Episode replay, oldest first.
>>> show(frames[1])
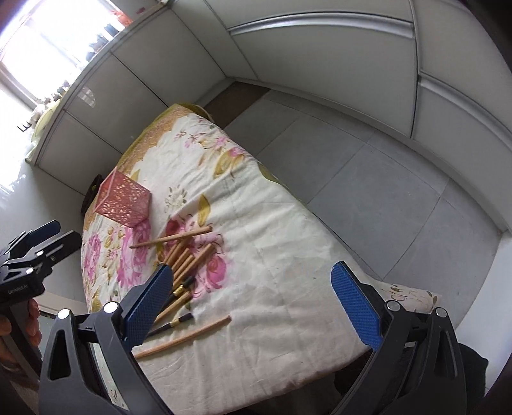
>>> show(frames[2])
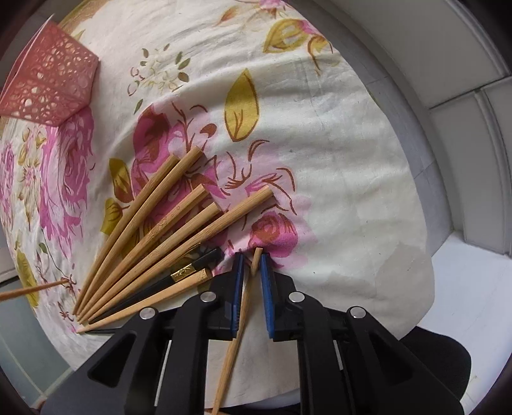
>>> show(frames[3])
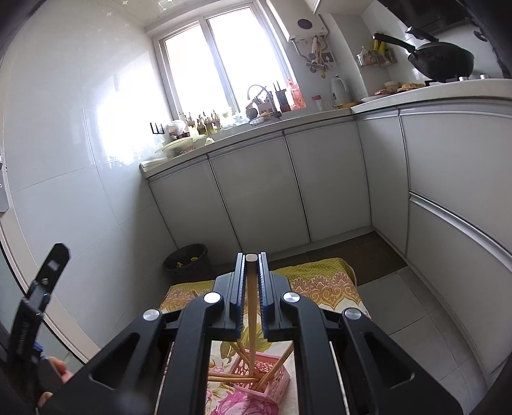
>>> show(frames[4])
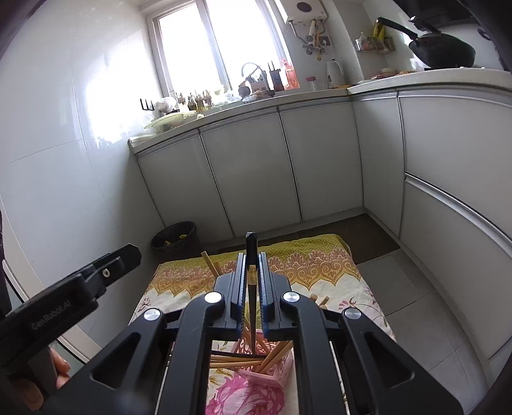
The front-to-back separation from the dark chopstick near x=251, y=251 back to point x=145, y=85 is 0.956 m.
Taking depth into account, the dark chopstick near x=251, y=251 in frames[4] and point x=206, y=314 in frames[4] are 0.057 m apart.
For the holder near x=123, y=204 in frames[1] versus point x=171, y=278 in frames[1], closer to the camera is point x=171, y=278 in frames[1].
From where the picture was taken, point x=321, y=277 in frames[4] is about 0.438 m away.
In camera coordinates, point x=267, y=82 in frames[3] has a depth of 1.367 m.
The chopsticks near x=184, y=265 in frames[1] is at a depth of 0.249 m.
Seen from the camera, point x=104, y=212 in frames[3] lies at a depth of 0.660 m.
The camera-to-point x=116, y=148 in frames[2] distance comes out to 0.120 m.
